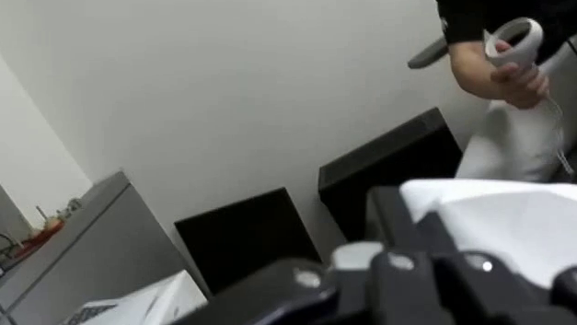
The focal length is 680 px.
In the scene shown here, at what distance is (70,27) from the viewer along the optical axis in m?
2.139

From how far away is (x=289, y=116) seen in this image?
2.104 meters

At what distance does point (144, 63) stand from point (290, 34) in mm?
484

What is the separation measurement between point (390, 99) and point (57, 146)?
3.654 ft

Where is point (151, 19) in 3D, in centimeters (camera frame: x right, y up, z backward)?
(-42.4, 44.1, -207.9)

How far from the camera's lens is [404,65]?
78.28 inches

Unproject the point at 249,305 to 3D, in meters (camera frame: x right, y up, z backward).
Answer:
(-0.006, -0.024, -0.112)

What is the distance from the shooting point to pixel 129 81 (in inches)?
85.25

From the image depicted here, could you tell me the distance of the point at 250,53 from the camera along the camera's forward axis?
2.058 metres

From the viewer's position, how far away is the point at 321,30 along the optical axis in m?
1.994

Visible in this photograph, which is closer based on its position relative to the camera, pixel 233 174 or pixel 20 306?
pixel 20 306

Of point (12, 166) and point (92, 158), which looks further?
point (92, 158)

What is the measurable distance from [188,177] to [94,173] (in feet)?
1.124

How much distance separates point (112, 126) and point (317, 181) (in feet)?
2.320

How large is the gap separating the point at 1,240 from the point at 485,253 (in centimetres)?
207.8

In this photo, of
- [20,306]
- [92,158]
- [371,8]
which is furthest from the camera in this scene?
[92,158]

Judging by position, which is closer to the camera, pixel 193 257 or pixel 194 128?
pixel 194 128

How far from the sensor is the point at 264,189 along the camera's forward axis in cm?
220.5

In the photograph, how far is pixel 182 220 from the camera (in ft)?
7.579

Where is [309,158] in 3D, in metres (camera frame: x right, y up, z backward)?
(0.066, 0.012, -2.139)

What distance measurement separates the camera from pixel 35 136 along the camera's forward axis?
7.136ft

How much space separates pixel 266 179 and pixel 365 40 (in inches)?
21.73

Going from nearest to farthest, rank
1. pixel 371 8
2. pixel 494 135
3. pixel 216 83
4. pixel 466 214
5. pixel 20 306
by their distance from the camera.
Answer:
pixel 466 214 → pixel 494 135 → pixel 20 306 → pixel 371 8 → pixel 216 83
